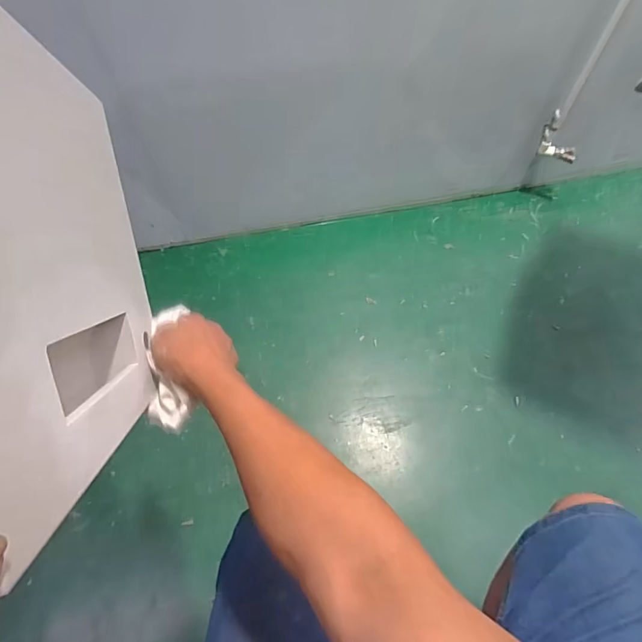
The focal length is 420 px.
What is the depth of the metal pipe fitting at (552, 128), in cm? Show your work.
Edges: (558, 108), (558, 160)
Physical size ≈ 15.5 cm
Apparent size = 160 - 108 = 52 px
Distance from the camera = focal length * physical size / apparent size = 420 * 15.5 / 52 = 125.2 cm
